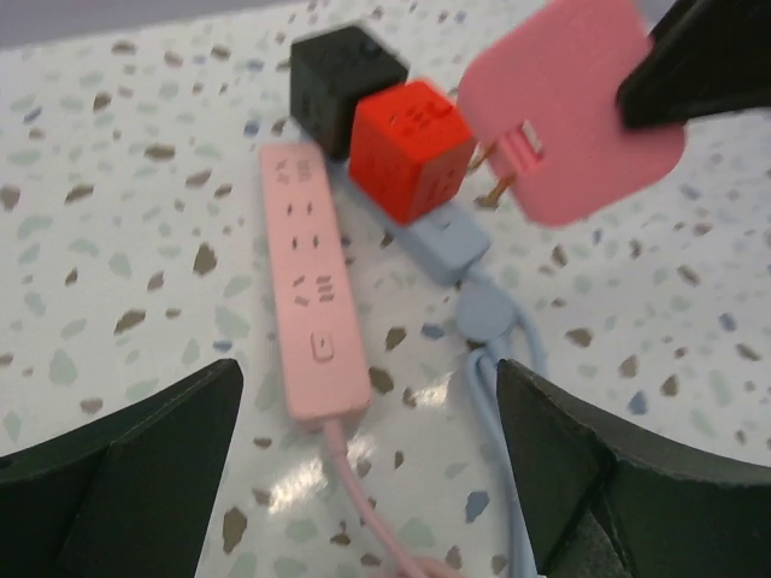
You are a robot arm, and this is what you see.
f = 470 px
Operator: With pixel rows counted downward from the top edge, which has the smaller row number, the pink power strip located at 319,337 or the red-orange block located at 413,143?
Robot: the red-orange block
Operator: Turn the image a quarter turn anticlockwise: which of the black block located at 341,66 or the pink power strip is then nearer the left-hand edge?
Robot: the black block
